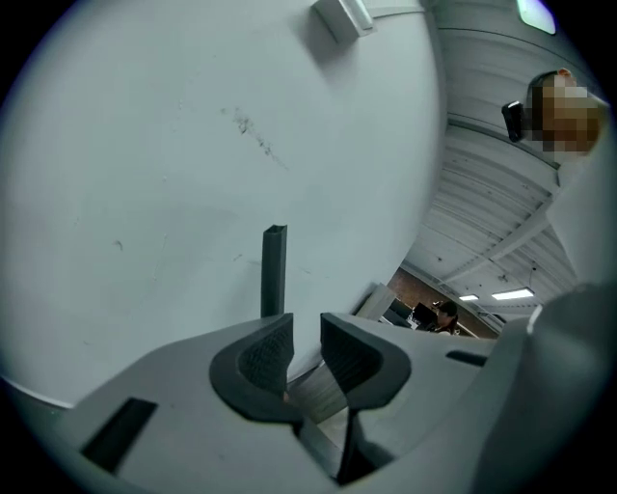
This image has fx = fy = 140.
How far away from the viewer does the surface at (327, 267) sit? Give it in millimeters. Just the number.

418

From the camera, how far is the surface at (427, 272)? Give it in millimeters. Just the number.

4976

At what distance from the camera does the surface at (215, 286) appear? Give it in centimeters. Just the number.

20.7

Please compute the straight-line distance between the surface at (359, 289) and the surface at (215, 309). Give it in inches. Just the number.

30.3

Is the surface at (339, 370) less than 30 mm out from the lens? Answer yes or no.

no

